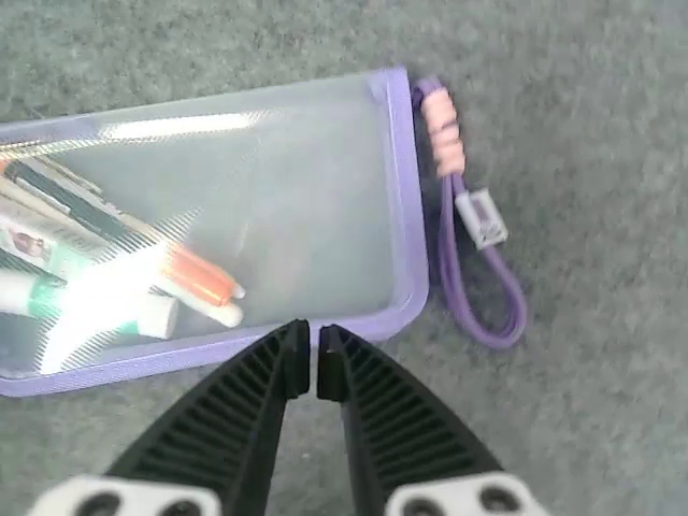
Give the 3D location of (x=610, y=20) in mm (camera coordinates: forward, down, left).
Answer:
(277, -136, -146)

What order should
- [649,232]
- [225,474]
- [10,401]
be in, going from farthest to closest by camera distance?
[649,232] > [10,401] > [225,474]

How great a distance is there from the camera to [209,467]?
0.08m

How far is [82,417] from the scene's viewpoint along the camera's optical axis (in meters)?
0.23

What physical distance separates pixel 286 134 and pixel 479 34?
0.399 feet

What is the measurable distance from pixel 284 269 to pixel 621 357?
183mm

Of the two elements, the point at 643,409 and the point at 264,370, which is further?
the point at 643,409

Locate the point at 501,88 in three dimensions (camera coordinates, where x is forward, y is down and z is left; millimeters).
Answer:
(268, -94, -81)

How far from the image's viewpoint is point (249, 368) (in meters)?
0.11

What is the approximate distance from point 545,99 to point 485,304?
4.68 inches

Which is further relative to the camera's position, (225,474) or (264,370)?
(264,370)

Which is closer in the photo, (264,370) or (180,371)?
(264,370)

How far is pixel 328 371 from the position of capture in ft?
0.39

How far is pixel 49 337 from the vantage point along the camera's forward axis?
0.24 metres

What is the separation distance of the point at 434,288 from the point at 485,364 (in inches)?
1.85

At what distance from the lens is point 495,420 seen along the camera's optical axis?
0.813 ft

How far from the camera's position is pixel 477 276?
0.838 ft

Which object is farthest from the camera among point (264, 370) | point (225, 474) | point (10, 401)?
point (10, 401)

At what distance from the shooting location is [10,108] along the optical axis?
0.808ft

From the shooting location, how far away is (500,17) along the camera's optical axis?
27.2 cm

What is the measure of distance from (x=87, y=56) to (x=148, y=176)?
0.07 m

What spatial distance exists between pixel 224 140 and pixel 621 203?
0.22 m

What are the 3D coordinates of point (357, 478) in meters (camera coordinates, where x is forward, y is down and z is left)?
(0.087, 0.039, -0.001)
